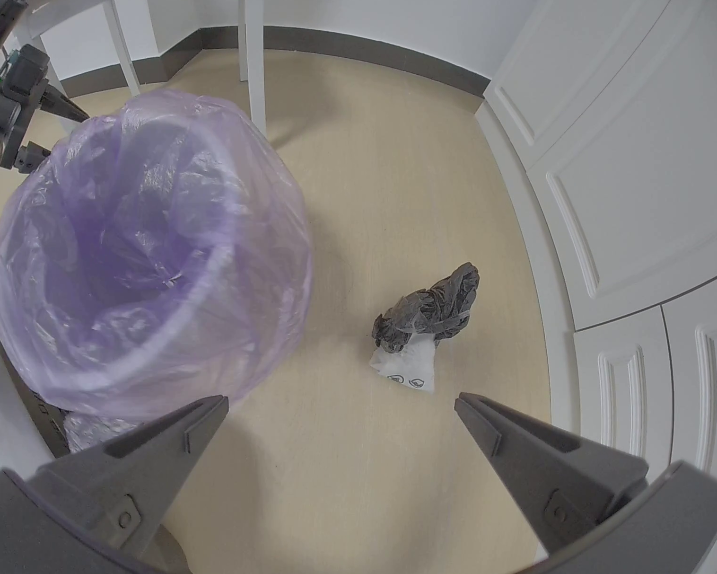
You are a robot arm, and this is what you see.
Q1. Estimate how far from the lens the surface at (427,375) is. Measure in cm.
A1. 33.1 centimetres.

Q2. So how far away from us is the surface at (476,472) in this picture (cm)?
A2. 34.4 centimetres.

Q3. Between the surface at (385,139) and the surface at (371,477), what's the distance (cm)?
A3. 69.8 centimetres.

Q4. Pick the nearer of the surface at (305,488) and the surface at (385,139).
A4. The surface at (305,488).

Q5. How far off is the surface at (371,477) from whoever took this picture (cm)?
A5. 31.1 centimetres.

